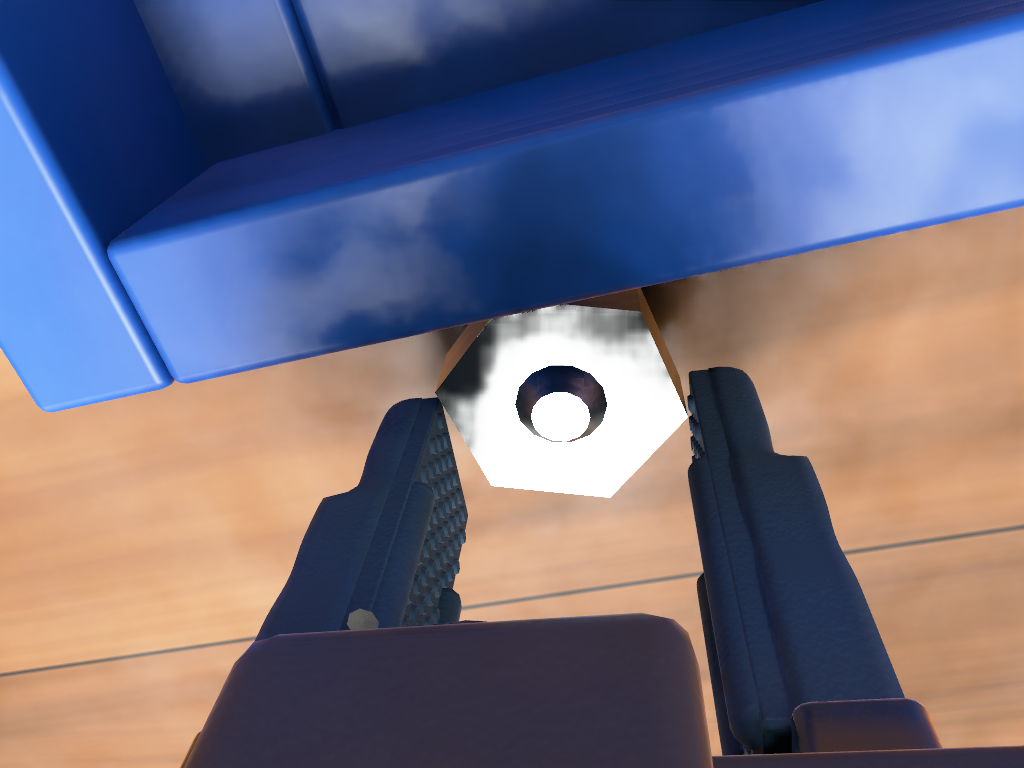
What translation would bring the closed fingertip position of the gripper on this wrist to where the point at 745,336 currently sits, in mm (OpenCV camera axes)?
(35, -21, 10)

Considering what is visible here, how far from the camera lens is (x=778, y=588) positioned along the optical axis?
96 millimetres

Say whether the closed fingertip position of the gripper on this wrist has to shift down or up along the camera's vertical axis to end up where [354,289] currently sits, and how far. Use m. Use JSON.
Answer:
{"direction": "up", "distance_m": 0.024}

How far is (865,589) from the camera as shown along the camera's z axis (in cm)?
19.8

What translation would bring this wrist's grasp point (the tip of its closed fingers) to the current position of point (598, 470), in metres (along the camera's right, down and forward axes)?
(0.005, 0.004, -0.005)

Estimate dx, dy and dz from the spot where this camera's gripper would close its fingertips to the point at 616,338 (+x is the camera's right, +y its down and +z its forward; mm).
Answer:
(6, -19, -19)

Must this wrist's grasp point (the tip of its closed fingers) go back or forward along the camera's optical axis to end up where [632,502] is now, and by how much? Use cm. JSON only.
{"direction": "forward", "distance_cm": 3.3}

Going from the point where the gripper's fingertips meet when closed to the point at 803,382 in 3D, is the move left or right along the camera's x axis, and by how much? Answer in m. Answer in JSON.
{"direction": "right", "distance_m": 0.048}

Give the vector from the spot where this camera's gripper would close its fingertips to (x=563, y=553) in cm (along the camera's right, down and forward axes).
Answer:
(0.1, 2.8, 4.2)

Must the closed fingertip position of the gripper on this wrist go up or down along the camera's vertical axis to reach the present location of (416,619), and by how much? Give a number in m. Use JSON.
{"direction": "down", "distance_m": 0.023}

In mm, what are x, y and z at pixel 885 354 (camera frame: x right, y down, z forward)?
(74, -6, 167)

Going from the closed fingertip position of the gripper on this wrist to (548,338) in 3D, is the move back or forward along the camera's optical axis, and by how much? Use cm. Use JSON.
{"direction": "back", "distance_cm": 1.8}

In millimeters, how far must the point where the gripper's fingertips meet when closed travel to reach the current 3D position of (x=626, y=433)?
14

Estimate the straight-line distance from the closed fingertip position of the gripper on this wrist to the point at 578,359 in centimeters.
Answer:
2.3

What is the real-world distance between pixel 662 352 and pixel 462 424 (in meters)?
0.037

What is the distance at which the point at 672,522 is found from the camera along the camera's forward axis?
0.192m

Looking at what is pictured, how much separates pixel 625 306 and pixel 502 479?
0.041m

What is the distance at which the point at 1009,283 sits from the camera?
0.518 ft

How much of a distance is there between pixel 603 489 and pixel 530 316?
0.037m

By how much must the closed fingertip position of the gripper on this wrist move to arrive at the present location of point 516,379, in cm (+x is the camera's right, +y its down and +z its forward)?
(-1.0, -1.3, -1.4)
